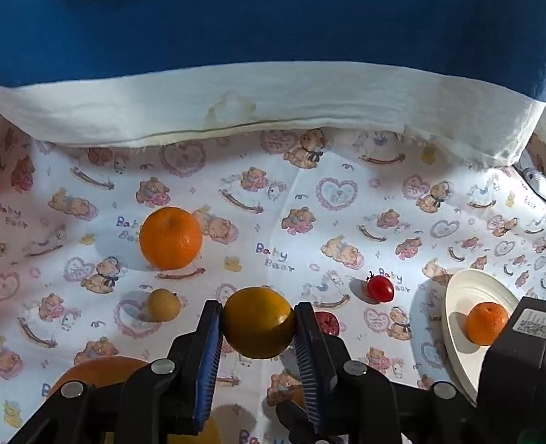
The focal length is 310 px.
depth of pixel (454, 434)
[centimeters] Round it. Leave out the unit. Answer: 5
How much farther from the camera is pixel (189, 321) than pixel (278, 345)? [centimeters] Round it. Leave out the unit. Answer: 10
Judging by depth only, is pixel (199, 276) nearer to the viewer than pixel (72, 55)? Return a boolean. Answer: false
